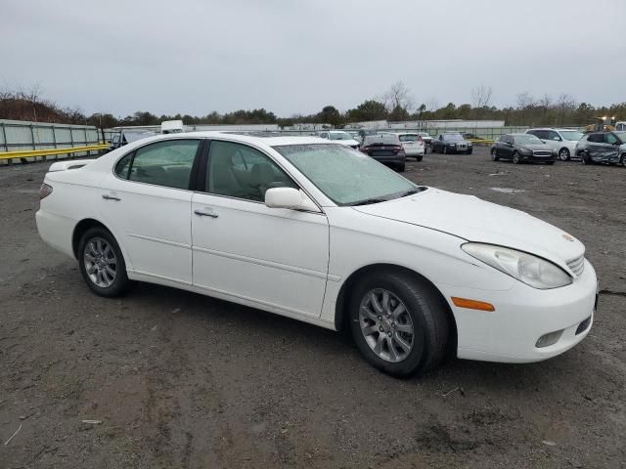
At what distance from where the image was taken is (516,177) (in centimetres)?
1736

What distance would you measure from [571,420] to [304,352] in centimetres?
180

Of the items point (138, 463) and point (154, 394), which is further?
point (154, 394)

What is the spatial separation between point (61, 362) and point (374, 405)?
2.26 metres

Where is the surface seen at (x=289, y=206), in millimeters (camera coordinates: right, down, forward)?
(-165, -192, 3535)

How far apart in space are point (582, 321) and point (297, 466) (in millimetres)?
2000

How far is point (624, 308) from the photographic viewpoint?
4.64 metres

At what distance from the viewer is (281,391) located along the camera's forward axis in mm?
3277

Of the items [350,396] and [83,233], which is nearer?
[350,396]

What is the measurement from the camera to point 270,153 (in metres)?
3.99

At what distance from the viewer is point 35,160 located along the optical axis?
26125mm

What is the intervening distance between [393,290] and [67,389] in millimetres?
2198

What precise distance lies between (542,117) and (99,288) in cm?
7090

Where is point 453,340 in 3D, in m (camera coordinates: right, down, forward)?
(0.91, 0.69, 3.32)

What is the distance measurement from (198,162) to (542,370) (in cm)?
309

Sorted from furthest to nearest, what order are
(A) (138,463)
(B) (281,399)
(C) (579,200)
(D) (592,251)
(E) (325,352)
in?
(C) (579,200) → (D) (592,251) → (E) (325,352) → (B) (281,399) → (A) (138,463)

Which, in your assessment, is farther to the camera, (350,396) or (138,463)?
(350,396)

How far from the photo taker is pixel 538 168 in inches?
830

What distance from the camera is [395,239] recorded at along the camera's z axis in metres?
3.26

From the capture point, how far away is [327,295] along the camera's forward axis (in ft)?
11.6

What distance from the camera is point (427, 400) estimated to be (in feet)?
10.4

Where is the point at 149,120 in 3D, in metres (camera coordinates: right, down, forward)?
(-22.19, -15.44, 69.38)

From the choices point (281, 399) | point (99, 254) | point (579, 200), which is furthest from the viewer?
point (579, 200)
